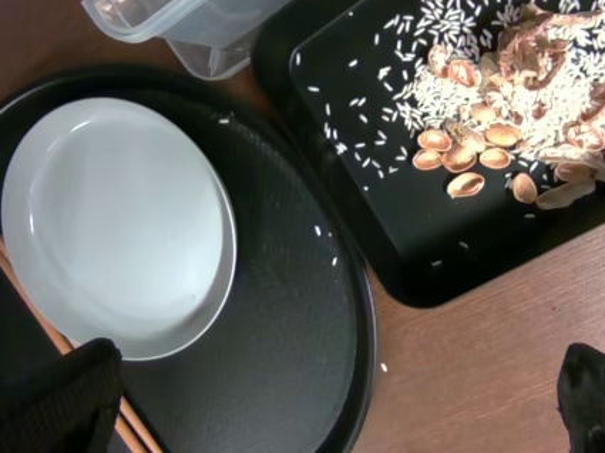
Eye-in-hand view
Determine the physical width of the plate at pixel (118, 222). Tell me briefly.
The plate at pixel (118, 222) is roughly 18.5 cm across.
Which is the more faraway one, the plate at pixel (118, 222) or the black rectangular tray at pixel (442, 244)? Answer in a sentence.
In this photo, of the plate at pixel (118, 222) and the black rectangular tray at pixel (442, 244), the more distant one is the plate.
Quick check: how far is the black rectangular tray at pixel (442, 244) from the round tray at pixel (264, 389)? Answer in a sentence.
The segment joining the black rectangular tray at pixel (442, 244) and the round tray at pixel (264, 389) has a length of 16.9 cm.
